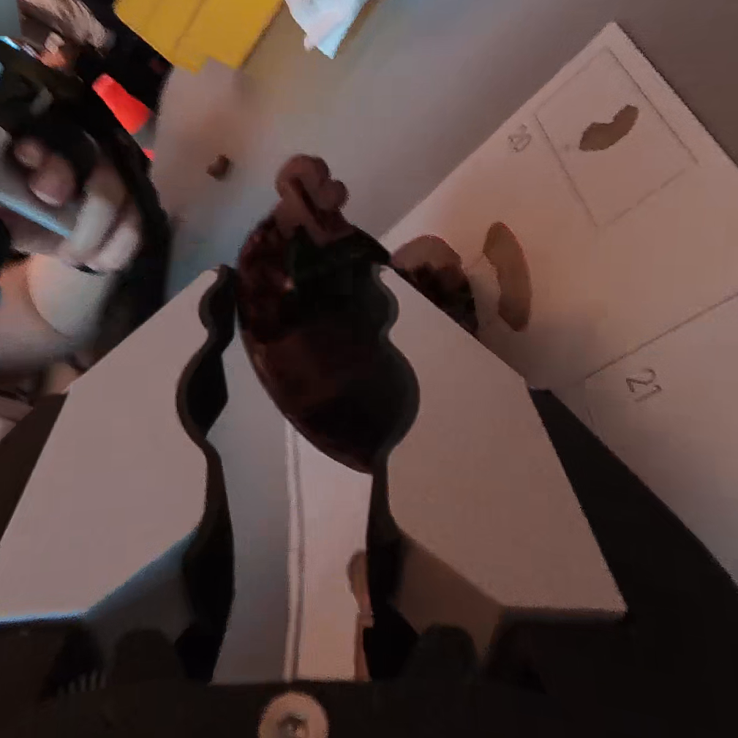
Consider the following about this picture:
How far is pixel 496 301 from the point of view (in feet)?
0.60

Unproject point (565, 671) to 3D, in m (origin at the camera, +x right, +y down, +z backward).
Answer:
(0.019, 0.029, -0.063)

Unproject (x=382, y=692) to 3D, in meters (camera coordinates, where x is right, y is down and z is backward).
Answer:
(0.001, 0.028, -0.056)

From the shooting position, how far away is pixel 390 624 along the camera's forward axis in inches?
6.81

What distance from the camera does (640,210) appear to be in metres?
0.16

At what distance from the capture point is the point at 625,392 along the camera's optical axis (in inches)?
5.74

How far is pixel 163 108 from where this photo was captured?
63.6 centimetres

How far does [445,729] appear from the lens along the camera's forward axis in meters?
0.05

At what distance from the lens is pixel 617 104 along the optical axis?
169mm

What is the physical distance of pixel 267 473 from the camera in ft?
0.83

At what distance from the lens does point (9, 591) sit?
0.06 metres
